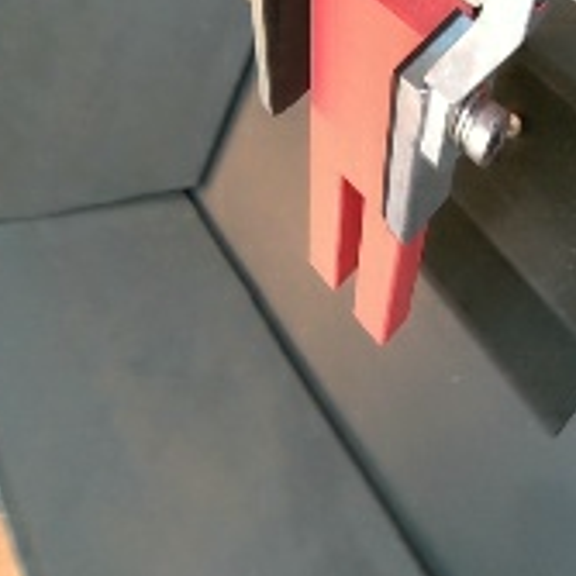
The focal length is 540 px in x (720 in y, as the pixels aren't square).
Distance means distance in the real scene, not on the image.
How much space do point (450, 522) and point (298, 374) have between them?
131mm

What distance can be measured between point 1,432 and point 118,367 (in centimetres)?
8.8

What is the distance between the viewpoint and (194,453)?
38.6 cm

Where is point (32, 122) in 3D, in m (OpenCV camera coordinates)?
(-0.205, -0.101, 0.442)

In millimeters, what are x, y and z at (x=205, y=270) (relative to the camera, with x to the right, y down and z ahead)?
(-66, -11, 439)

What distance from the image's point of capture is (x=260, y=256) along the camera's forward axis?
1.393 ft

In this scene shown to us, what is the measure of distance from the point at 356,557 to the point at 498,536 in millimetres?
88

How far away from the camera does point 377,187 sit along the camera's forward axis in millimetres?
150

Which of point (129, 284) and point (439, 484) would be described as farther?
point (129, 284)

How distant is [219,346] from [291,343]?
0.055 metres

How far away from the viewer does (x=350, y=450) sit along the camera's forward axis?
382mm

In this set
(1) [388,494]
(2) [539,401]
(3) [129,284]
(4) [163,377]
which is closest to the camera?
(2) [539,401]

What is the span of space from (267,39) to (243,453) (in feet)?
0.917

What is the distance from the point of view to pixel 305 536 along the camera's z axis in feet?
1.170

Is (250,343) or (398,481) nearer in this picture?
(398,481)

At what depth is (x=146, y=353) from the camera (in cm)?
41.9

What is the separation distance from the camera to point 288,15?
13.7 cm

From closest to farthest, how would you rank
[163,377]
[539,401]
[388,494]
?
[539,401] → [388,494] → [163,377]

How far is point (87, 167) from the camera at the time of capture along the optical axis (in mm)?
456

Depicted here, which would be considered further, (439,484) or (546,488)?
(439,484)

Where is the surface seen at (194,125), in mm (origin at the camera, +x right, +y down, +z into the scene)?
(-74, -98, 435)

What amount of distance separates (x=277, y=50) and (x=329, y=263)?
0.070 metres

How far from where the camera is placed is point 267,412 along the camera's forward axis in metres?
0.390
